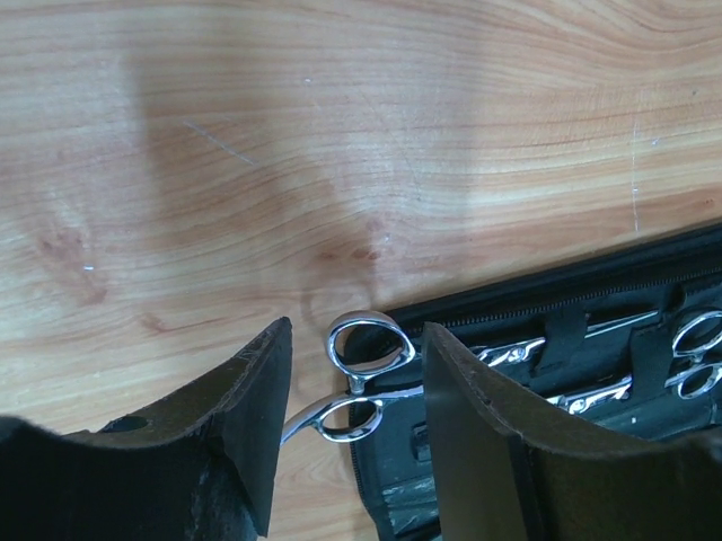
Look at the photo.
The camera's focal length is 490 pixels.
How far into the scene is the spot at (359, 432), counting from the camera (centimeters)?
about 19.0 cm
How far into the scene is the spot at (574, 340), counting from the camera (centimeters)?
about 19.5 cm
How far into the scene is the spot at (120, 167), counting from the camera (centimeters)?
about 13.2 cm
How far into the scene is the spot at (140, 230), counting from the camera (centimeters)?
about 14.2 cm
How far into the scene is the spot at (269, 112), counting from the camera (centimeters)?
about 13.6 cm
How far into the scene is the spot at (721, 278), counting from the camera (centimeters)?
about 20.3 cm
